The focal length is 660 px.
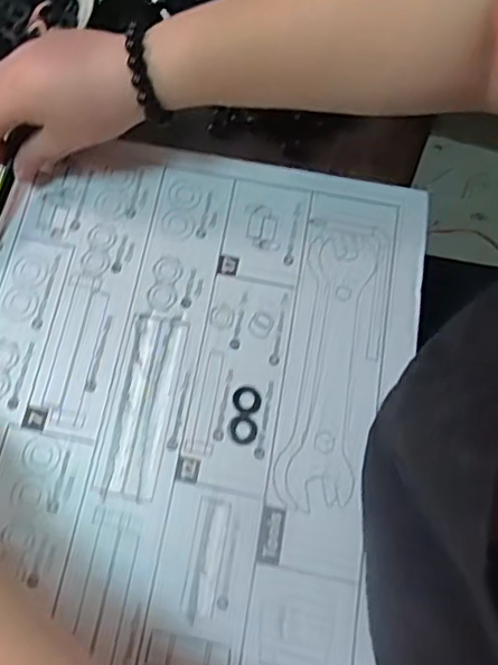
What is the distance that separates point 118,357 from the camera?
1.239ft

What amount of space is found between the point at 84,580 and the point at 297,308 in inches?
7.22

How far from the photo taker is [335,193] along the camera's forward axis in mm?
413

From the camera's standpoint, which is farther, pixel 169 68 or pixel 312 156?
pixel 312 156

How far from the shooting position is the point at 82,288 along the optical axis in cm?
38.5

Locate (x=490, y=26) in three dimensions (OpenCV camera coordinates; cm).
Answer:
(11.0, -14.0, 29.4)

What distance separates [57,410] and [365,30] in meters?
0.256

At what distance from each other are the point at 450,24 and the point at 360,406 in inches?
8.02

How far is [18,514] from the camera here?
35.0cm

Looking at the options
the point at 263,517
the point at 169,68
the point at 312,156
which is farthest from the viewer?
the point at 312,156

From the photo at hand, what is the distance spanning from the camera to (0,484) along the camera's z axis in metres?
0.353

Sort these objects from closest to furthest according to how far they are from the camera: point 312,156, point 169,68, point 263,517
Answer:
1. point 169,68
2. point 263,517
3. point 312,156

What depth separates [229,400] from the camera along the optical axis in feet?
1.230

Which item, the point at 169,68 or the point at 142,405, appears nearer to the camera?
the point at 169,68

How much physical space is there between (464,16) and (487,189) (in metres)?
1.008

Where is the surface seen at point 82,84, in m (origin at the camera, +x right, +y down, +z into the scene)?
(-0.088, -0.131, 0.331)

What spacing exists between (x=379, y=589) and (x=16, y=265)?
10.23 inches

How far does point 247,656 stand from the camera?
0.342 metres

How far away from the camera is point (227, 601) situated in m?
0.348

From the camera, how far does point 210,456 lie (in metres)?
0.366

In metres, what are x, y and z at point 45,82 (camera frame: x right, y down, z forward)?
(-0.109, -0.133, 0.333)

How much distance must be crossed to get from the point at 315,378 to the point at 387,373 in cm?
4.2

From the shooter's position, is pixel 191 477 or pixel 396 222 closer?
pixel 191 477
